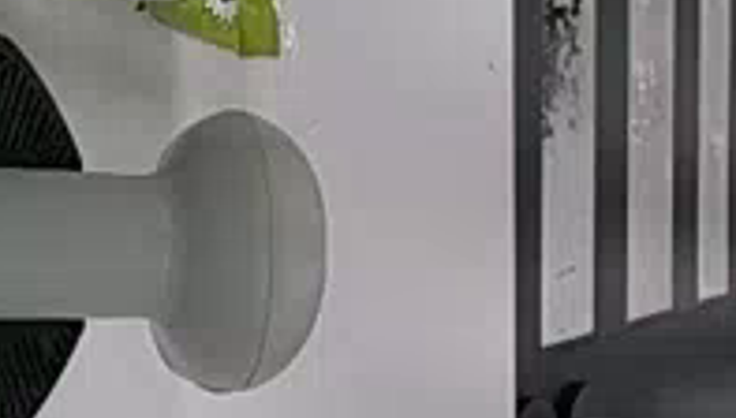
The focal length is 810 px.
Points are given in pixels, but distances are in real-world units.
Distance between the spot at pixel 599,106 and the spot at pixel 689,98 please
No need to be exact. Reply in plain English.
Straight line: 3 ft.

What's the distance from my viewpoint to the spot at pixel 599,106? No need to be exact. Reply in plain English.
The spot at pixel 599,106 sits about 9 ft away.

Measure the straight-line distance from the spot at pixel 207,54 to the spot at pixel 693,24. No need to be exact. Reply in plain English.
Estimated: 12 ft.

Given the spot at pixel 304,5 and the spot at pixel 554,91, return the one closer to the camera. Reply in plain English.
Going with the spot at pixel 304,5.

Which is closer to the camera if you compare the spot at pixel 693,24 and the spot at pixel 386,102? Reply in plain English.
The closer one is the spot at pixel 386,102.

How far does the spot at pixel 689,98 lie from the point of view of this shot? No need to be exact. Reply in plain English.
The depth is 12 ft.

